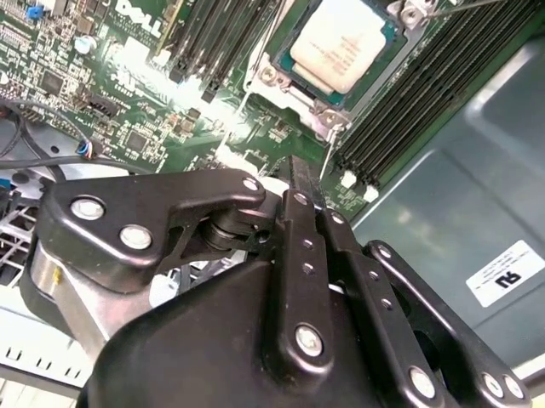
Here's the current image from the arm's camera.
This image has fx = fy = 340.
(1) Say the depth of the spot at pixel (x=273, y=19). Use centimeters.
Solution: 18.6 cm.
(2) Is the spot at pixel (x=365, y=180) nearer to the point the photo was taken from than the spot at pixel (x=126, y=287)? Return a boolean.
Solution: False
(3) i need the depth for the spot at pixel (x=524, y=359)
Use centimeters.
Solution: 11.5 cm.
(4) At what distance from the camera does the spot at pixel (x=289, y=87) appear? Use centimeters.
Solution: 20.2 cm.
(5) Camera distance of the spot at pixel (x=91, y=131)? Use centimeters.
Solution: 22.2 cm.
